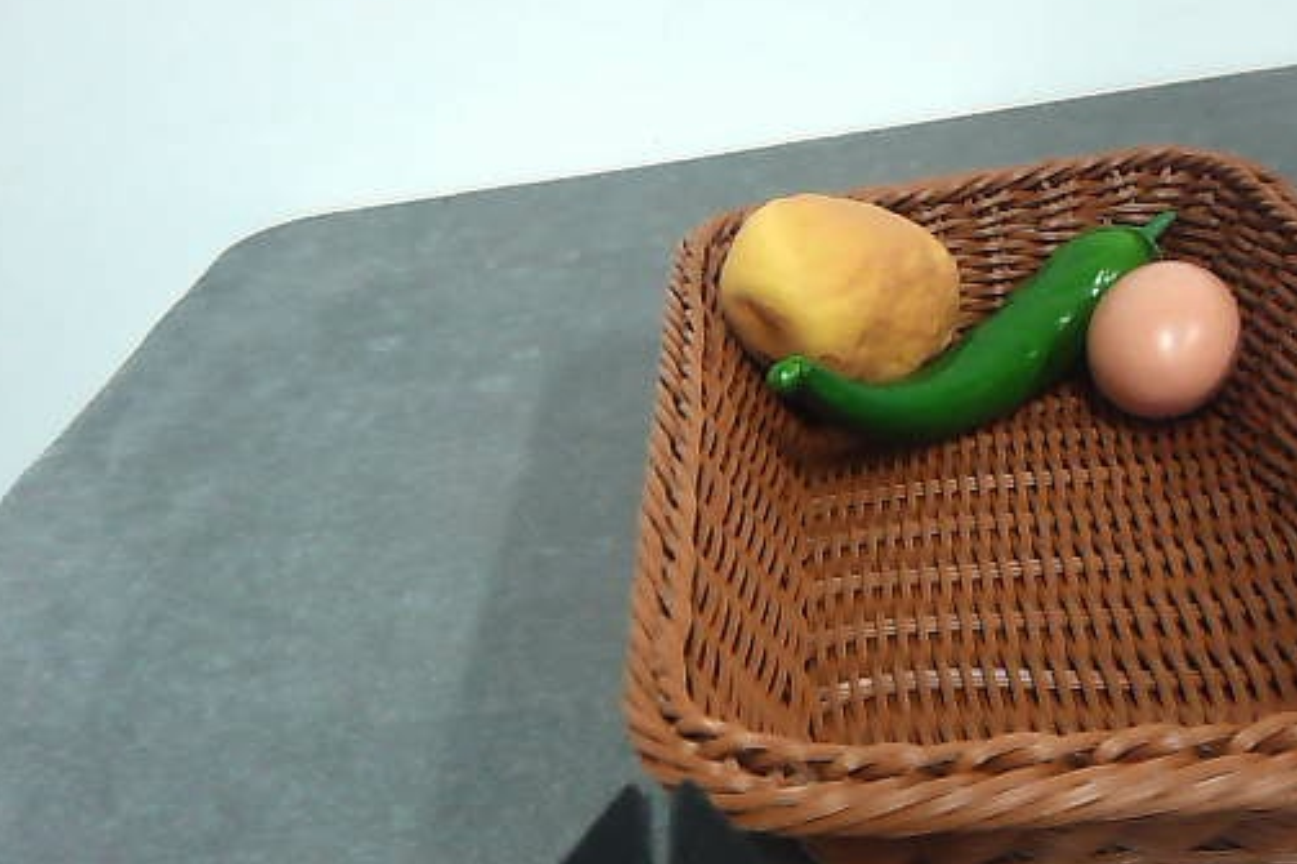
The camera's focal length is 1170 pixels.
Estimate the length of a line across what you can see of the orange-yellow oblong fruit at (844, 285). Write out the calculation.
Physical size ≈ 7.8 cm
Edges: (725, 261), (959, 310)
Apparent size = √((959 − 725)² + (310 − 261)²) = 239 px
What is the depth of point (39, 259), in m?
0.72
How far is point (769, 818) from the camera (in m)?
0.20
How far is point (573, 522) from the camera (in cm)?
39.1
